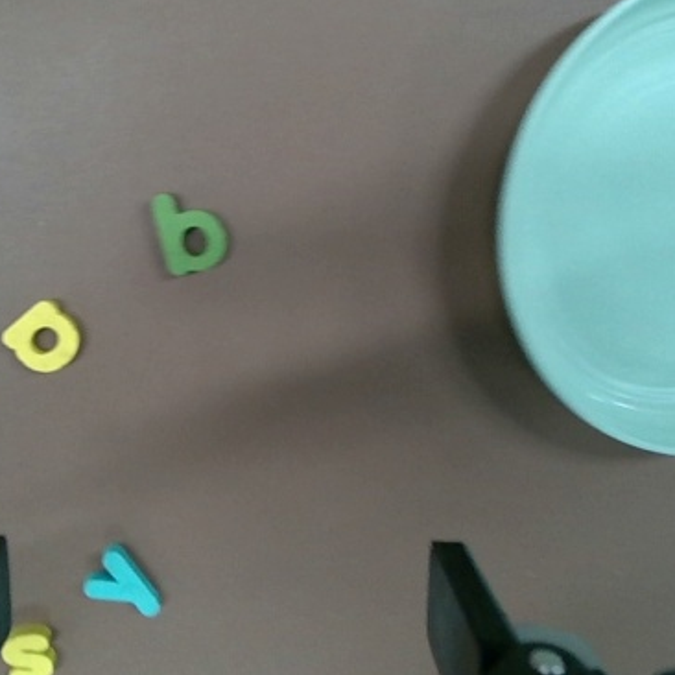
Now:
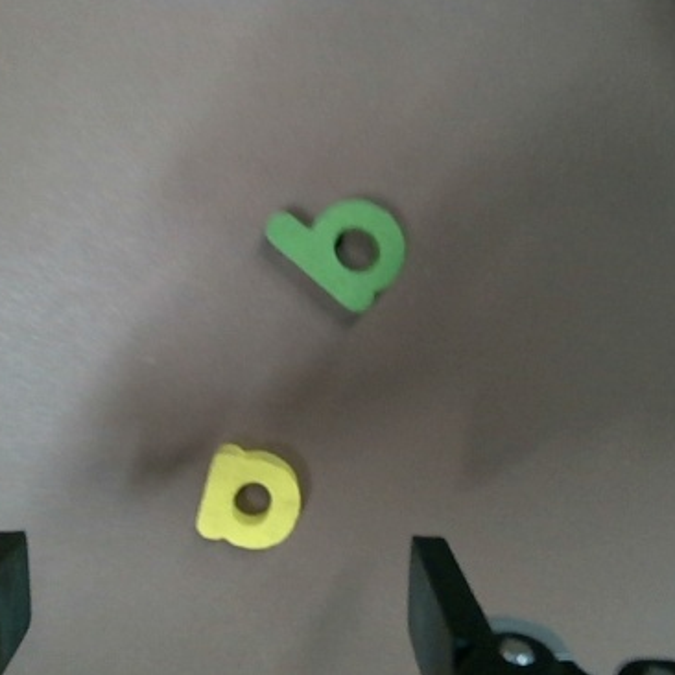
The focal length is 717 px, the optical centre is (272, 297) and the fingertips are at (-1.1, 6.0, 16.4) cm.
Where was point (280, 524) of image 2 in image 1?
[52, 362]
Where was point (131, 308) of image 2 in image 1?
[48, 187]
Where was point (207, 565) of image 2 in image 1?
out of view
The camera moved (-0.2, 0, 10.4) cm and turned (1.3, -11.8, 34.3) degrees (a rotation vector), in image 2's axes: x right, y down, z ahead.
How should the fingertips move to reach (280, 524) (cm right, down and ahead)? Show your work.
Same point in image 1: (52, 362)
Lens distortion: small
Corrected for the turn = (52, 362) rotated by (-1.3, 11.8, -34.3) degrees = (273, 443)
Shift in y = 443 − 524 = -81 px
Pixels from centre = 443 − 297 = 146 px
Depth = (focal length × move down − pixels from centre × move ahead) / shift = (717 × 0 − 146 × 10.4) / (-81) = (0 − 1518.4) / (-81) = -1518.4 / (-81) = 18.7 cm
Right of the camera = (x − centre x) × depth / focal length = (280 − 272) × 18.7 / 717 = 0.2 cm
Down from the camera = (y − centre y) × depth / focal length = (524 − 297) × 18.7 / 717 = 5.9 cm
From the fingertips = (right, down, depth) − fingertips = (0.2, 5.9, 18.7) − (-1.1, 6.0, 16.4) = (1.3, -0.1, 2.3) cm
Between the fingers? no
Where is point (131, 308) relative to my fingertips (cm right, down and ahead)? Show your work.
Same point in image 1: (48, 187)
Lens distortion: small
Corrected for the turn = (48, 187) rotated by (-1.3, 11.8, -34.3) degrees = (178, 304)
Shift in x = 178 − 131 = 47 px
Pixels from centre = 178 − 272 = -94 px
Depth = (focal length × move right − pixels from centre × move ahead) / shift = (717 × (-0.2) − (-94) × 10.4) / 47 = (-143.4 − (-977.6)) / 47 = 834.2 / 47 = 17.7 cm
Right of the camera = (x − centre x) × depth / focal length = (131 − 272) × 17.7 / 717 = -3.5 cm
Down from the camera = (y − centre y) × depth / focal length = (308 − 297) × 17.7 / 717 = 0.3 cm
From the fingertips = (right, down, depth) − fingertips = (-3.5, 0.3, 17.7) − (-1.1, 6.0, 16.4) = (-2.4, -5.7, 1.3) cm
Between the fingers? no
